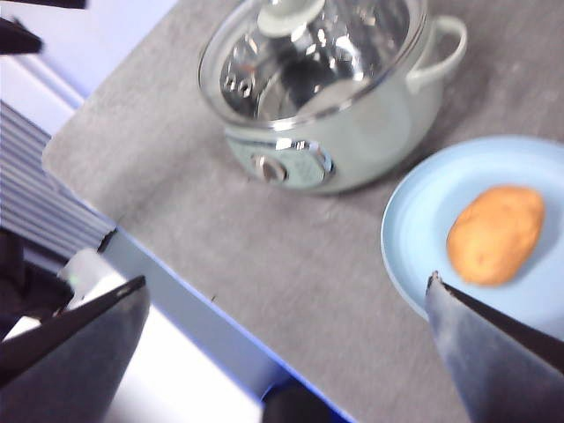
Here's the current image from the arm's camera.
the plate at <423, 220> z-depth ... 15.6 inches
the spot at pixel <330, 110> depth from viewpoint ... 13.4 inches
the spot at pixel <245, 226> distance to camera ... 19.2 inches
straight-line distance the spot at pixel <429, 199> to the plate at <423, 220> ... 0.9 inches
the spot at pixel <129, 153> range from camera ... 25.7 inches
the spot at pixel <429, 199> z-depth ... 15.9 inches
Euclidean the spot at pixel <120, 342>–the spot at pixel <438, 148> ... 15.9 inches
